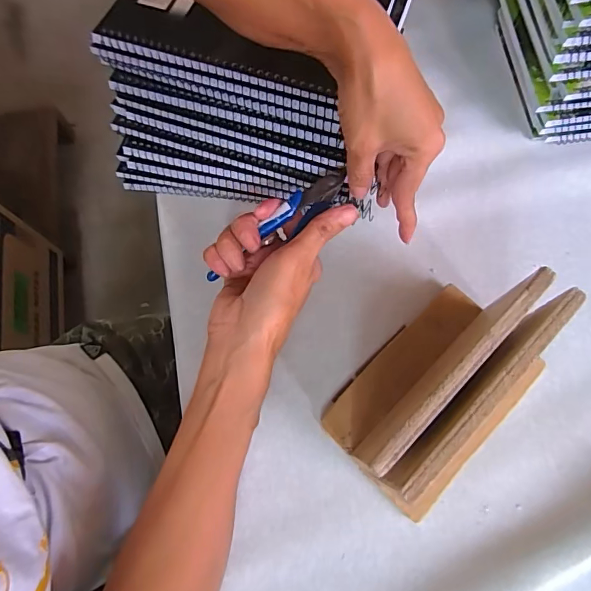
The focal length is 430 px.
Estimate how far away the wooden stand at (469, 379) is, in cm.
28.8
